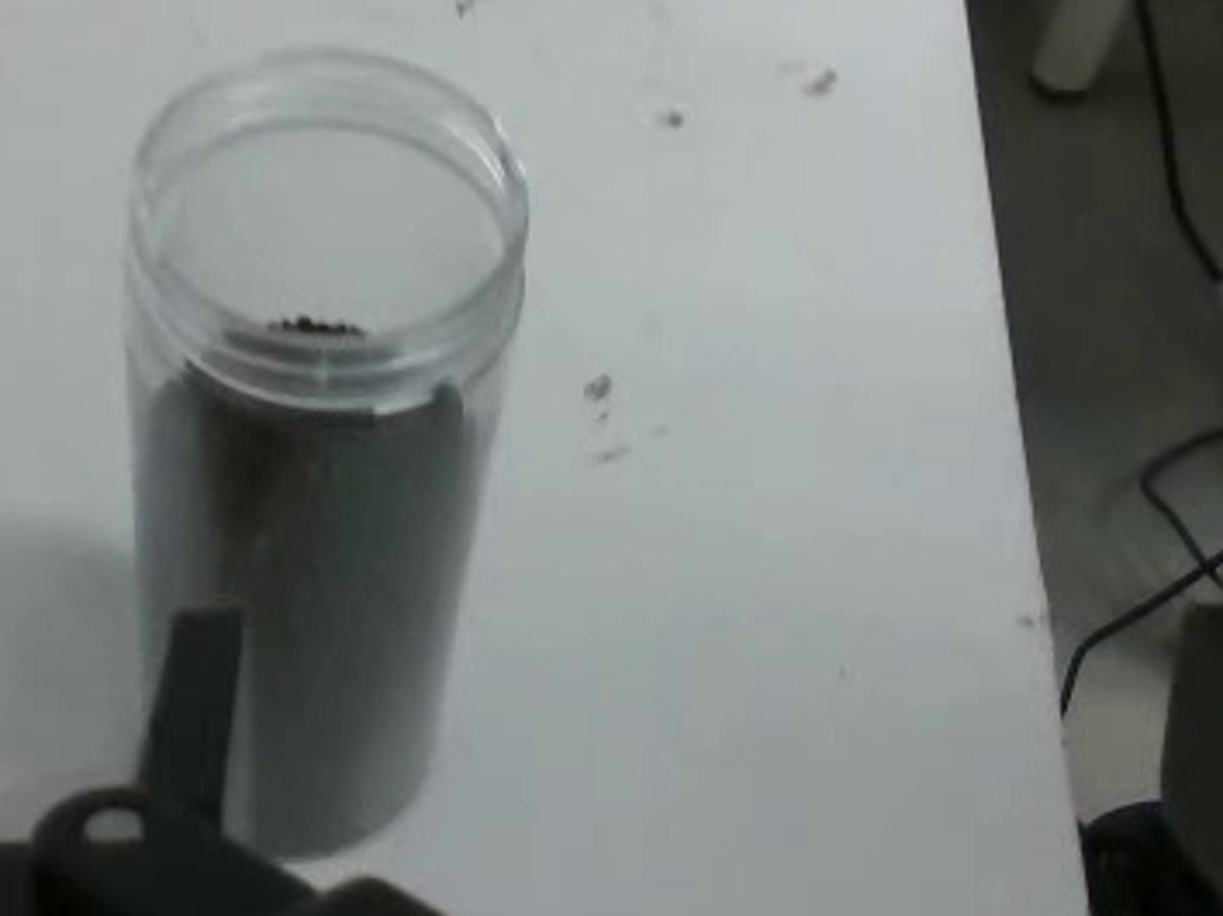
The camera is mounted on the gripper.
Operator: Is the width of the dark jar at [316, 458] above 8 centimeters?
A) Yes B) No
Robot: B
